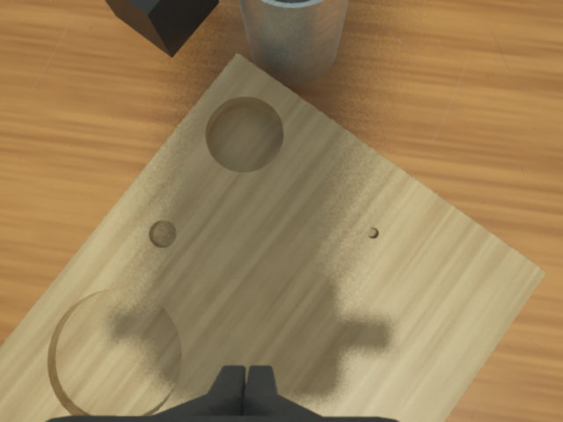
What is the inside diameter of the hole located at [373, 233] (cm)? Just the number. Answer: 0.5
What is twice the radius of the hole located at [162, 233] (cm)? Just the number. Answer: 1.1
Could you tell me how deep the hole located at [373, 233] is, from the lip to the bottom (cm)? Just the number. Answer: 0.5
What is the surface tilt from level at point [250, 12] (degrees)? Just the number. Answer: 89
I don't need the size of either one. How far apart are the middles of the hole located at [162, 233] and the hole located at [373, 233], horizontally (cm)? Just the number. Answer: 8.6
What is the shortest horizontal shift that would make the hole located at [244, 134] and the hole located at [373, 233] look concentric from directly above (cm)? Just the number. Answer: 6.7
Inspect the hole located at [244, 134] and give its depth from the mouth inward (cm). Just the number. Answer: 1.3
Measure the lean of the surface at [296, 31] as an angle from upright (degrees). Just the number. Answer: 0
